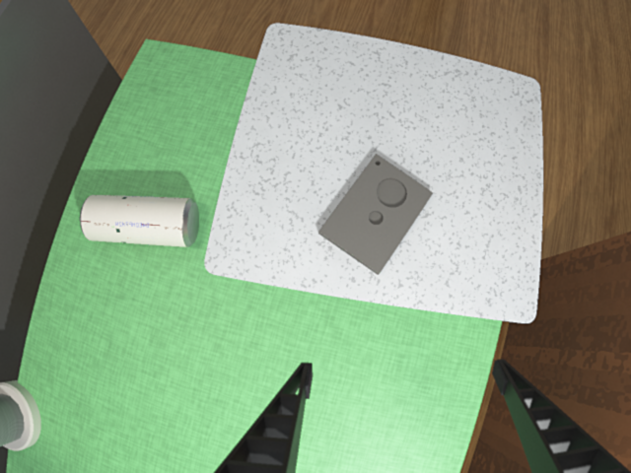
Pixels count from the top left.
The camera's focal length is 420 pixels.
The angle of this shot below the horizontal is 78 deg.
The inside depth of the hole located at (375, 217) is 0.6 centimetres.
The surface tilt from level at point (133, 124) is 0 deg.
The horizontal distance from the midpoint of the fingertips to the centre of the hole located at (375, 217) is 13.9 centimetres.
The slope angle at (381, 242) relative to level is 0 deg.
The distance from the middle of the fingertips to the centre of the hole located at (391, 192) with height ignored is 17.3 centimetres.
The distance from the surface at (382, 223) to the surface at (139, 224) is 26.4 centimetres.
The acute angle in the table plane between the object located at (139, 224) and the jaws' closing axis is 2 deg.
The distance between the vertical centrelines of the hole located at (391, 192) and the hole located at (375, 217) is 3.5 centimetres.
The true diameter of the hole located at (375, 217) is 1.6 centimetres.
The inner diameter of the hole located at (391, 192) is 3.5 centimetres.
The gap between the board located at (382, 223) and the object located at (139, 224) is 13.7 centimetres.
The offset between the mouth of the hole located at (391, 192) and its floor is 0.5 centimetres.
